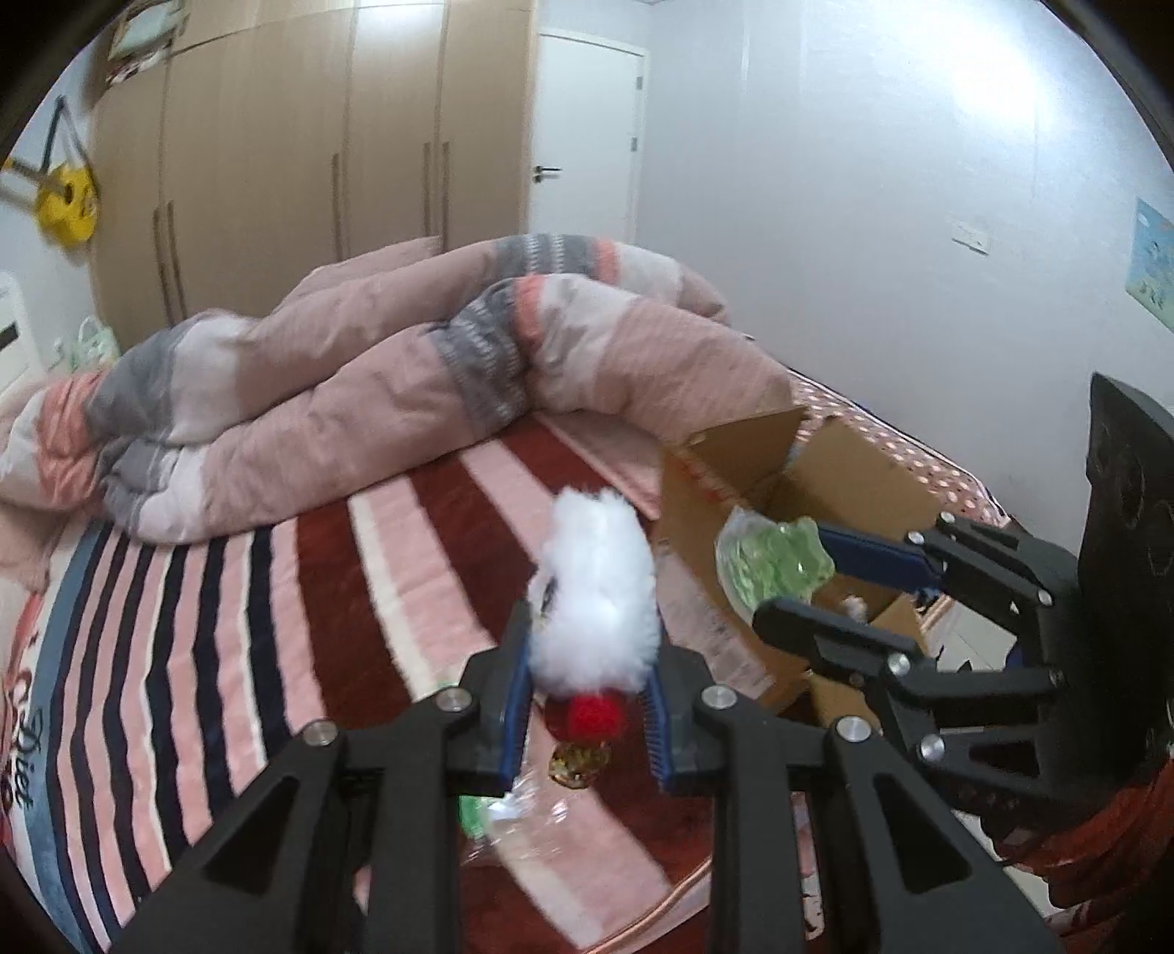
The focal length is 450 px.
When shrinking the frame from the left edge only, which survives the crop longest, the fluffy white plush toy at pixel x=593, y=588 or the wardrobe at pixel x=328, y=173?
the fluffy white plush toy
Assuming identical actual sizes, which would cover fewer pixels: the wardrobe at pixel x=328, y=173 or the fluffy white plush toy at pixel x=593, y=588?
the wardrobe
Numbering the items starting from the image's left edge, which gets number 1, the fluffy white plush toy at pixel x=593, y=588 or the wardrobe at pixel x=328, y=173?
the wardrobe
